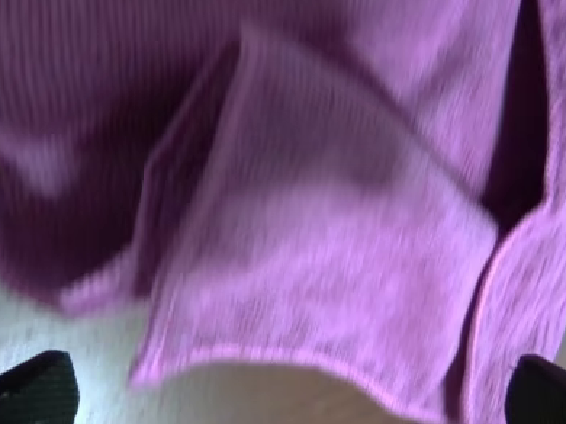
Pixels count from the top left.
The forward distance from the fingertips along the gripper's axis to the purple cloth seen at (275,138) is 1.6in.
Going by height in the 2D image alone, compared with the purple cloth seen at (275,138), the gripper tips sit lower.
